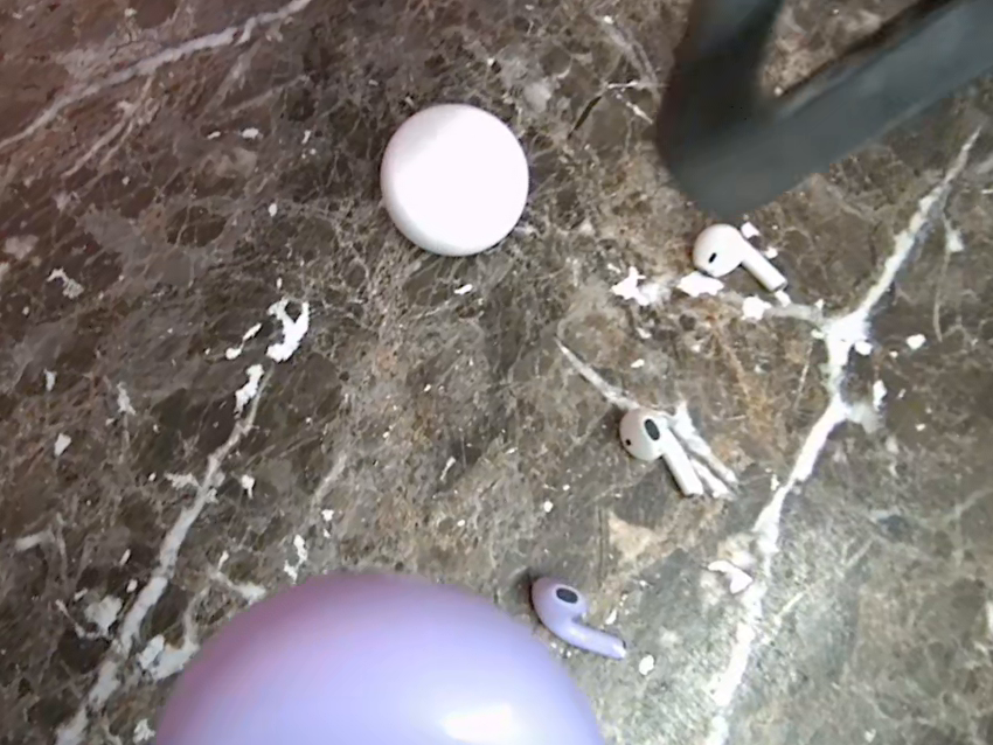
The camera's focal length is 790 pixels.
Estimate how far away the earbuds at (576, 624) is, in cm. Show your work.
Physical span ~ 3.3 cm
Endpoints: (531, 579), (611, 659)
Apparent span = sqrt((611 - 531)**2 + (659 - 579)**2) = 113 px
Depth = focal length * physical span / apparent span = 790 * 3.3 / 113 = 23.1 cm
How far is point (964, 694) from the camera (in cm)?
24.5
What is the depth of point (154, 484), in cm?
24.8
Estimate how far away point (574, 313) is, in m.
0.27
